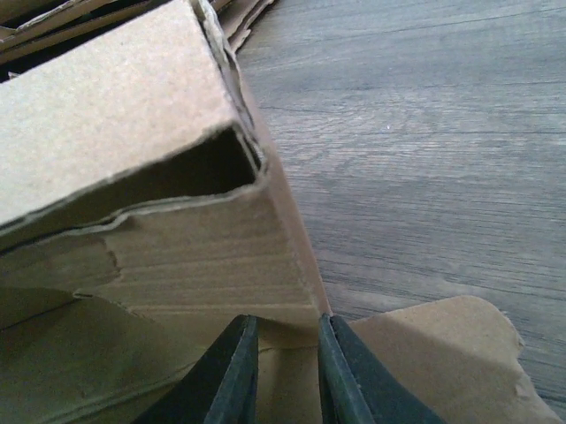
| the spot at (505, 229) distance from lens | 12 cm |
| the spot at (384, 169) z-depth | 16 cm |
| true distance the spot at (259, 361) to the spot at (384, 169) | 10 cm |
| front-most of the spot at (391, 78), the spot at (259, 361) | the spot at (259, 361) |
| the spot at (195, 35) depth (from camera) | 6 cm |
